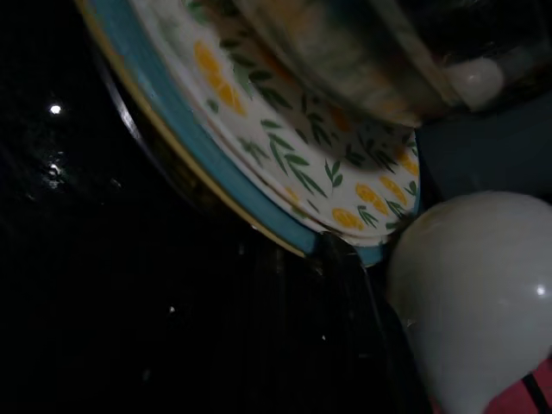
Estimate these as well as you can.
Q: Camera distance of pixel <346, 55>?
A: About 3.9 inches
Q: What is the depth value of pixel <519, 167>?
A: About 10.1 inches
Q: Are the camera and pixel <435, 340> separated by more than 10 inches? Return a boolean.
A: False
